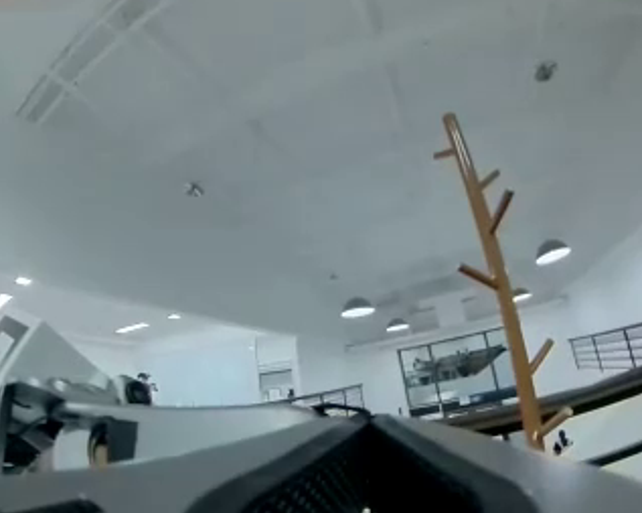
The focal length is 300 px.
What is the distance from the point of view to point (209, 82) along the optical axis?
2.429 meters

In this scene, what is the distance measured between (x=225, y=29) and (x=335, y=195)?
7.461ft

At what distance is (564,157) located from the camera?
3.206 m

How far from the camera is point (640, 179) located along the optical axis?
234.8 cm

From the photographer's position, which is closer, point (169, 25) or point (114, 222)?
point (169, 25)

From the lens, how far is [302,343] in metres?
6.230

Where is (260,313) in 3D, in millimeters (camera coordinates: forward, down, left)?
(4880, 903, 983)

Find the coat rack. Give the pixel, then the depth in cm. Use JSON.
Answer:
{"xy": [503, 280], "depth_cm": 49.5}

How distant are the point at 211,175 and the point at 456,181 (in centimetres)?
304.6

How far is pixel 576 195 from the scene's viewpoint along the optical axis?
372.9 cm

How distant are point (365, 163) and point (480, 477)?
3.673 m

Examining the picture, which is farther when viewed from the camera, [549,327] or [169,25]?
[549,327]

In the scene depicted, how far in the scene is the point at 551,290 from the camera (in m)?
5.681

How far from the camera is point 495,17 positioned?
186.2 cm

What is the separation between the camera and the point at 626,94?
6.876 ft

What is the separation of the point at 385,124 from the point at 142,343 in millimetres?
7313

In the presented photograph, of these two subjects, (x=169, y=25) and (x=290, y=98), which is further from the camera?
(x=290, y=98)

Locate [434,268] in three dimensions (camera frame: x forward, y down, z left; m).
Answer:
(5.656, 0.235, -2.198)
